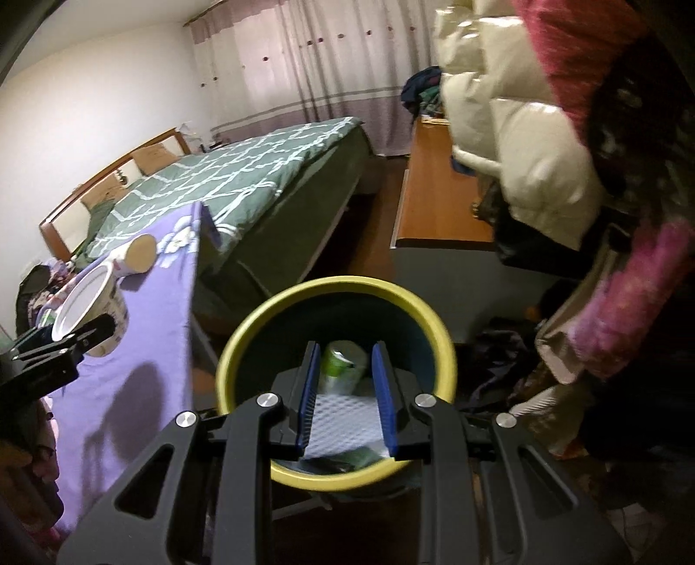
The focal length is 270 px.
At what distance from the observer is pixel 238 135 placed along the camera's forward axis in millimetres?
2843

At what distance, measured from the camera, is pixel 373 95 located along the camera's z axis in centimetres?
223.5

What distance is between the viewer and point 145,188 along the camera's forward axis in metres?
1.733

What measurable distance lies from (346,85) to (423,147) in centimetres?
190.6

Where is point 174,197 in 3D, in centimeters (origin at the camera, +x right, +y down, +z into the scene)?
(-107.2, -54.6, 136.7)

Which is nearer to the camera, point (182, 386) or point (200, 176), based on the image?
point (182, 386)

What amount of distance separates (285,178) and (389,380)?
41.89 inches

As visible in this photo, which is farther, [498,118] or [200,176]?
[200,176]

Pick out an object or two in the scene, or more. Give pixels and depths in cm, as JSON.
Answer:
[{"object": "can", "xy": [341, 363], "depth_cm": 33.1}, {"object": "yellow-rimmed bin", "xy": [335, 304], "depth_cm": 33.1}]

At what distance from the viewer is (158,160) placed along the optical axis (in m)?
2.006

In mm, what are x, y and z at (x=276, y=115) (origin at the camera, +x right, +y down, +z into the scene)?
(-799, -1977, 2613)

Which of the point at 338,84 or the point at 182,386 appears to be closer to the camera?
the point at 182,386

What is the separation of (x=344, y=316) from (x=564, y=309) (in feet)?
0.864

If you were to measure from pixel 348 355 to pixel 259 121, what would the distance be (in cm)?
329.8

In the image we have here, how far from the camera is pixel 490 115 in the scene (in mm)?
214

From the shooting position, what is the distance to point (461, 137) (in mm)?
281

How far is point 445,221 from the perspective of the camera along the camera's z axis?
592 millimetres

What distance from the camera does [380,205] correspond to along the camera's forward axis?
1.955m
